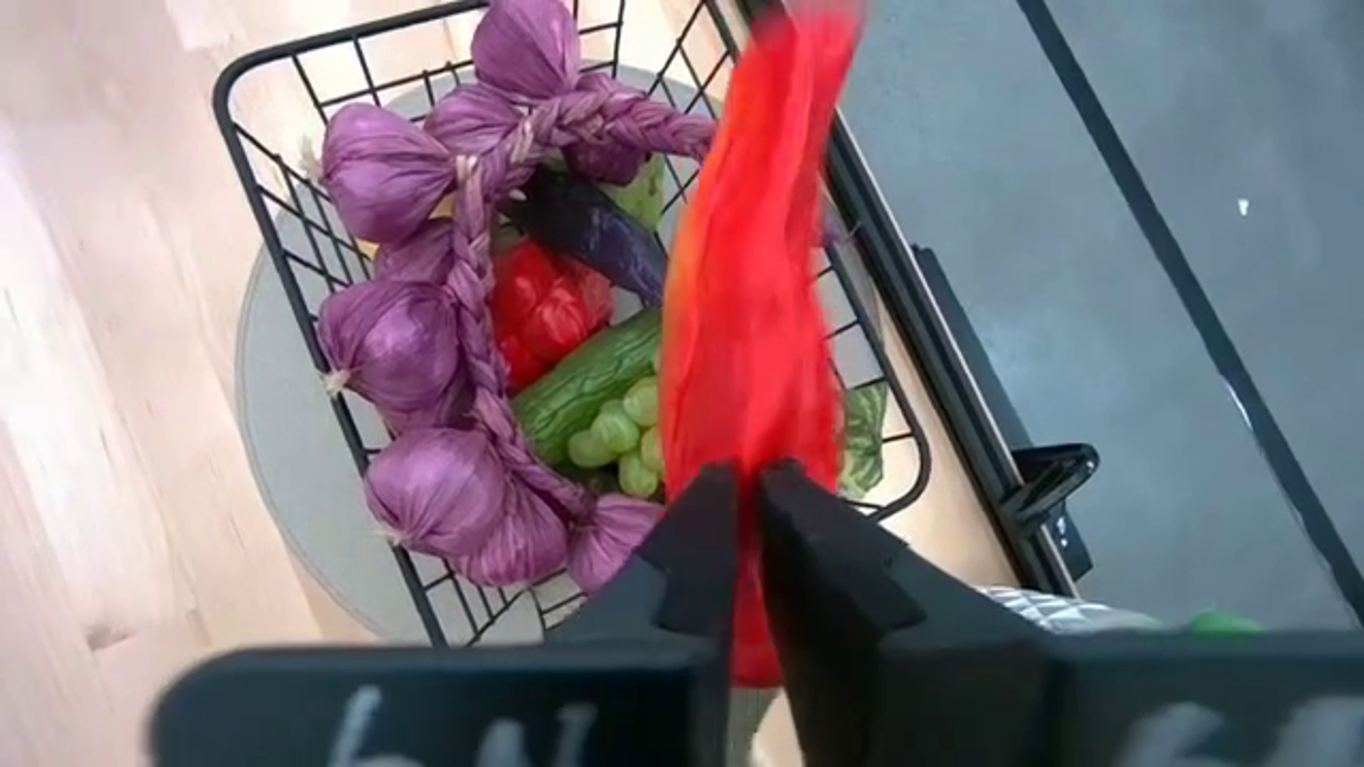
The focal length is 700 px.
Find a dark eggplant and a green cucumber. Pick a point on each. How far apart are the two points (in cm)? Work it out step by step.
Dark eggplant: pixel (565, 214), depth ≈ 32.1 cm
Green cucumber: pixel (599, 371), depth ≈ 30.8 cm
Gap in the image plane ≈ 7.5 cm
Depth gap = 32.1 - 30.8 = 1.3 cm
Distance = √(gap in the image plane² + depth gap²) = √(7.5² + 1.3²) = 7.6 cm
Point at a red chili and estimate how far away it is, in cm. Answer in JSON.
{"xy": [550, 297], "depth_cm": 32.8}
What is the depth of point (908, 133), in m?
1.446
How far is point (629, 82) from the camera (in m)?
0.452
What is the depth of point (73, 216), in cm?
36.7
